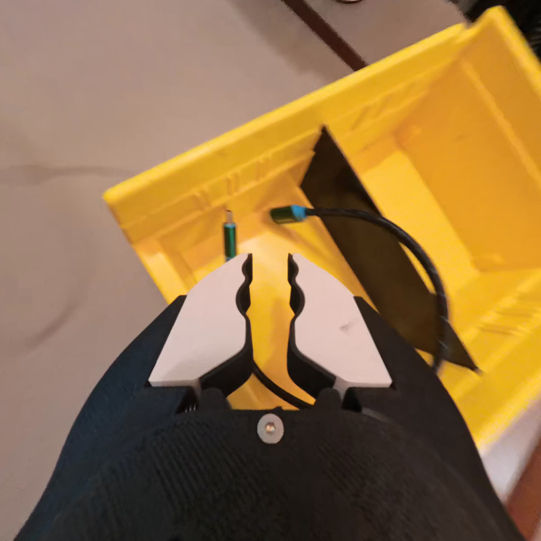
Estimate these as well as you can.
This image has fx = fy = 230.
Q: Is the surface at (174,318) farther from the camera than the surface at (46,85), or is it the other way around?
A: surface at (46,85)
Q: Can you tell how far the surface at (231,342) is from the camera? Report lengths in m. Roughly is fine. Just the number.
A: 0.07
Q: depth check: the surface at (177,348) vs the surface at (104,245), which is farther
A: surface at (104,245)
